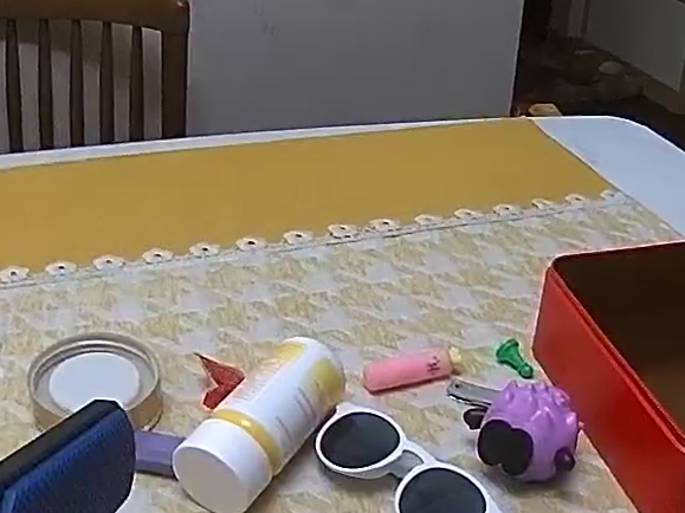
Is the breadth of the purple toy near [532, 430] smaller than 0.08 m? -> Yes.
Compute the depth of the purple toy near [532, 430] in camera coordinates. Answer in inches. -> About 17.2 in.
